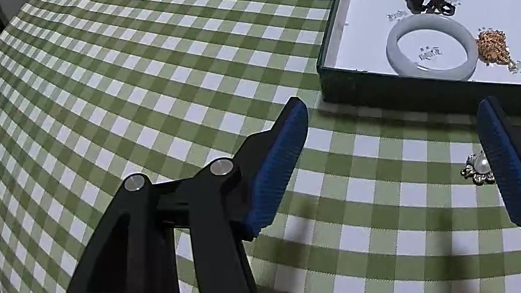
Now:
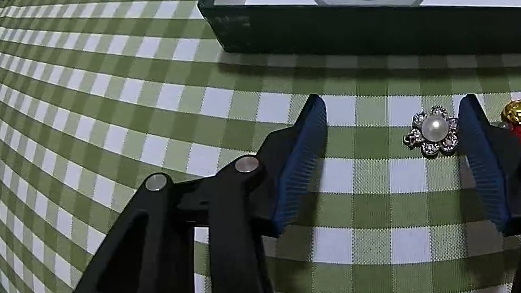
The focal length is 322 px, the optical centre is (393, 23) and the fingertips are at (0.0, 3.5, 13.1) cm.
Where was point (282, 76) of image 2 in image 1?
[371, 123]
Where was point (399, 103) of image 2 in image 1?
[457, 147]
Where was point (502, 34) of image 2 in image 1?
out of view
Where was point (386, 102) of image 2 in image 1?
[448, 146]
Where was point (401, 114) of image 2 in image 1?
[458, 154]
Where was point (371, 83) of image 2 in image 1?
[437, 132]
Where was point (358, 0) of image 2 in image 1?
[428, 73]
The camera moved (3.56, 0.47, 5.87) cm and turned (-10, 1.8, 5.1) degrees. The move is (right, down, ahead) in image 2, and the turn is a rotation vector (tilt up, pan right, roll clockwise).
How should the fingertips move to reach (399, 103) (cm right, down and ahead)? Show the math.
In image 1: (457, 147)
Lens distortion: too large to triangulate
Depth by eye ≈ 13.7 cm
Right of the camera = (x − centre x) × depth ÷ focal length = (399 − 393) × 13.7 ÷ 322 = 0.3 cm
Down from the camera = (y − centre y) × depth ÷ focal length = (103 − 23) × 13.7 ÷ 322 = 3.4 cm
From the fingertips = (right, down, depth) − fingertips = (0.3, 3.4, 13.7) − (0.0, 3.5, 13.1) = (0.3, -0.1, 0.6) cm
Between the fingers? maybe
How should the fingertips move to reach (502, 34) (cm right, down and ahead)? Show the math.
In image 1: out of view, so can't triangulate
Depth by eye ≈ 14.3 cm
Right of the camera ≈ 5.0 cm
Down from the camera ≈ 0.5 cm
From the fingertips = (right, down, depth) − fingertips = (5.0, 0.5, 14.3) − (0.0, 3.5, 13.1) = (5.0, -3.0, 1.2) cm
Between the fingers? no
